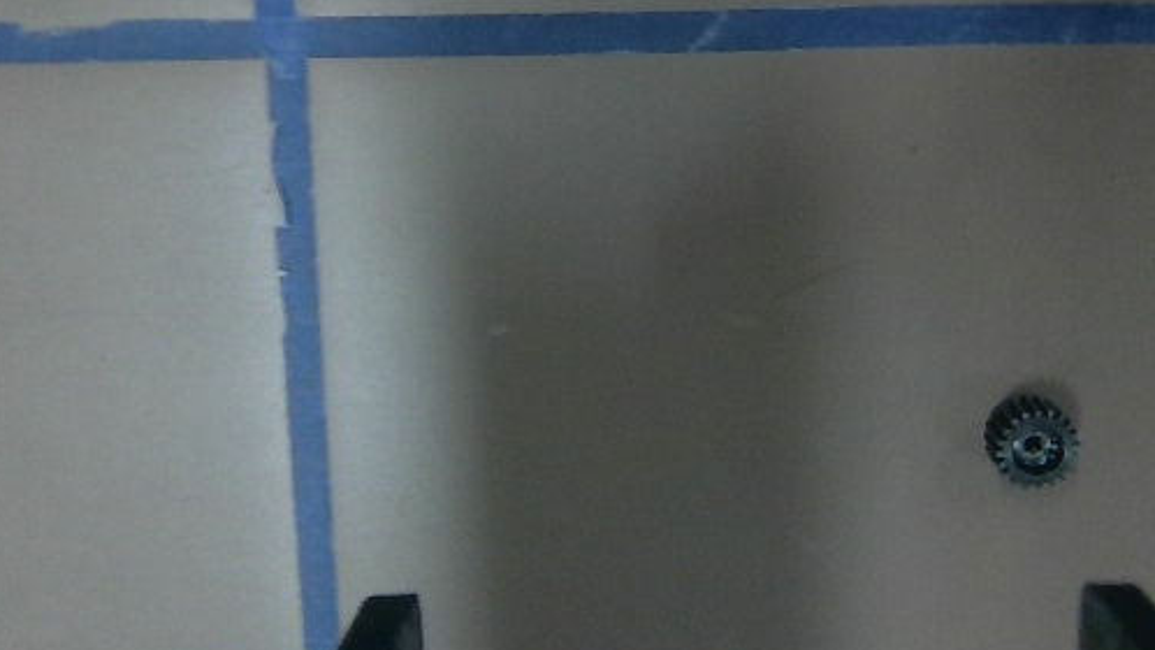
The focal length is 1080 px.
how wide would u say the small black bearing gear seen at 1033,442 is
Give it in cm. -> 2.6 centimeters.
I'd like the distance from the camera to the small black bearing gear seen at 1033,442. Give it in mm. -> 279 millimeters.
